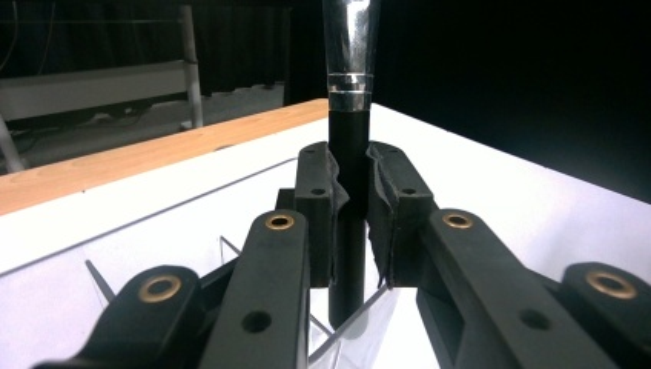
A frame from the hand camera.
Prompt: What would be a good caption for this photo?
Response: Robot gripper holding a black-and-silver handle

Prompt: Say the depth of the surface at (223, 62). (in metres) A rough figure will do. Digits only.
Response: 2.17

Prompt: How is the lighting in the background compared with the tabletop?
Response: Much darker than the tabletop

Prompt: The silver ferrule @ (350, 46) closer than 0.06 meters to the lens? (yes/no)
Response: no

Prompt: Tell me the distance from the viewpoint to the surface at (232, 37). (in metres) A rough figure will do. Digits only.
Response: 2.13

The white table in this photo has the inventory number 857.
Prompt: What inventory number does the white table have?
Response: 857

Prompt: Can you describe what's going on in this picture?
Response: A black robotic gripper is holding an upright object with a black handle and a shiny silver upper section over a white surface. A wooden strip runs along the far edge on the left, and the background is mostly dark. Some thin dark lines or strips are visible on the white surface behind and below the gripper.

